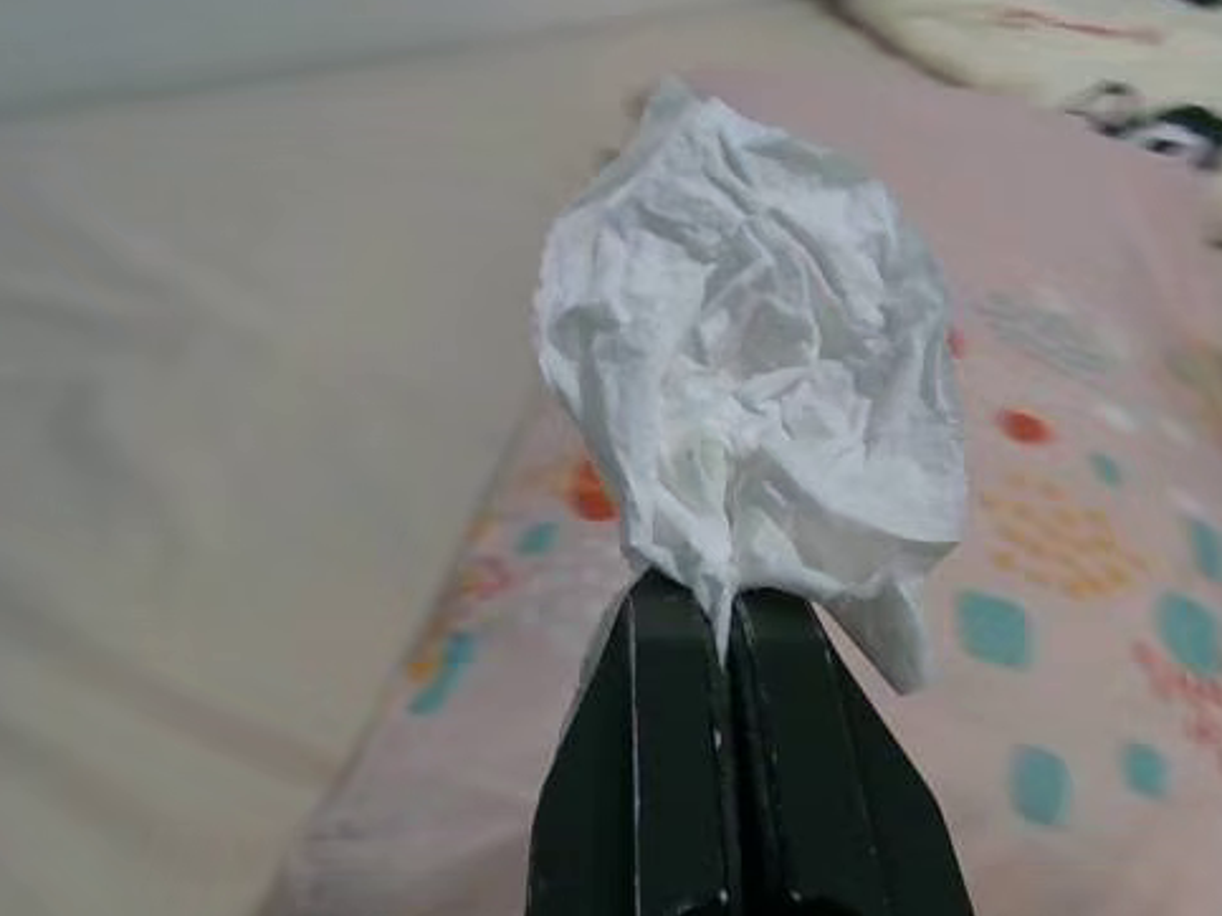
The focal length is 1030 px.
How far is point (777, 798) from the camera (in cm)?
7.2
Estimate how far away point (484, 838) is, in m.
0.313
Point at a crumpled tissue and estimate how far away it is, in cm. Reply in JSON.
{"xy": [757, 370], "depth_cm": 12.0}
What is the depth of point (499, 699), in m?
0.337
